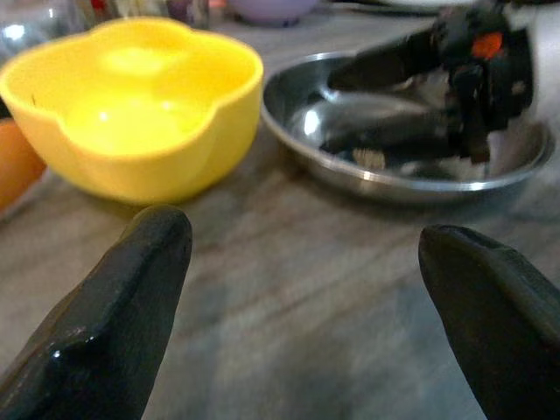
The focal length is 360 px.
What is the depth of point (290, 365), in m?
0.117
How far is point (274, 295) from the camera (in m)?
0.136
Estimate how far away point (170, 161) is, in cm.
12.1
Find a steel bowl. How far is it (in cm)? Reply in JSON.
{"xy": [367, 178], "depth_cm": 15.8}
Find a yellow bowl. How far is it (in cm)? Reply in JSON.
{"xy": [131, 114], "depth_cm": 20.6}
